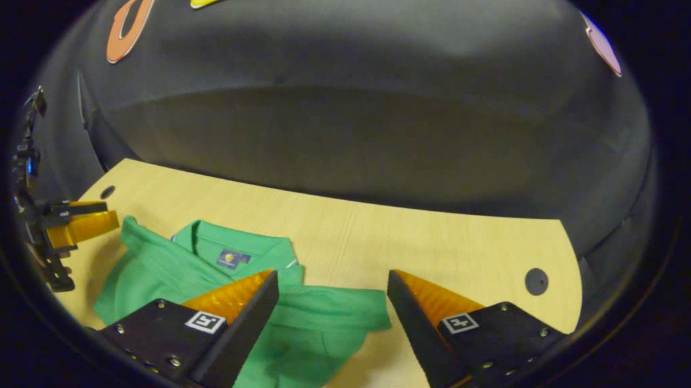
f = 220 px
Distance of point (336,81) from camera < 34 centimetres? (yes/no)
Yes
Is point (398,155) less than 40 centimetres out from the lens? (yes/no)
Yes
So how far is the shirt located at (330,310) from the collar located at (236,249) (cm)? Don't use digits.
Fourteen centimetres
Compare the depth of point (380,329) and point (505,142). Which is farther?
Point (505,142)
